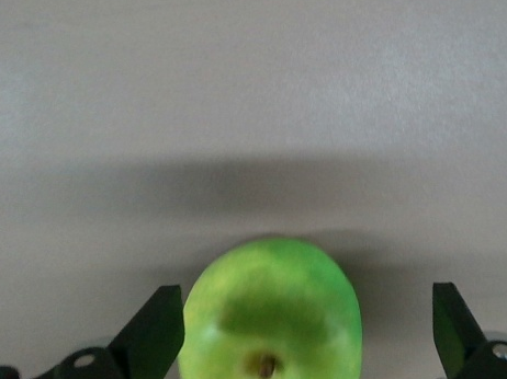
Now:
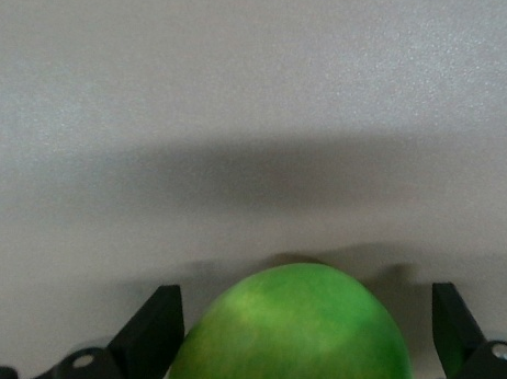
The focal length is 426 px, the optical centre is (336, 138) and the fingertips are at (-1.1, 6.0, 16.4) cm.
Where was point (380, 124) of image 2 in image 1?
[362, 147]
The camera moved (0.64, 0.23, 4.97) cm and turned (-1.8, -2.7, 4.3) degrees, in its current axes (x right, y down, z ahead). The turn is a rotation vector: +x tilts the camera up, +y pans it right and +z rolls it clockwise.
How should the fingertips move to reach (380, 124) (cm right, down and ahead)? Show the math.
Same point in image 1: (362, 147)
Lens distortion: small
Corrected for the turn = (362, 147) rotated by (1.8, 2.7, -4.3) degrees = (382, 131)
Parallax in y = 131 - 124 = 7 px, too small to triangulate
Depth ≈ 17.0 cm
Right of the camera = (x - centre x) · depth / focal length = (380 - 336) · 17.0 / 426 = 1.8 cm
Down from the camera = (y - centre y) · depth / focal length = (124 - 138) · 17.0 / 426 = -0.6 cm
From the fingertips = (right, down, depth) - fingertips = (1.8, -0.6, 17.0) - (-1.1, 6.0, 16.4) = (2.9, -6.6, 0.6) cm
Between the fingers? no
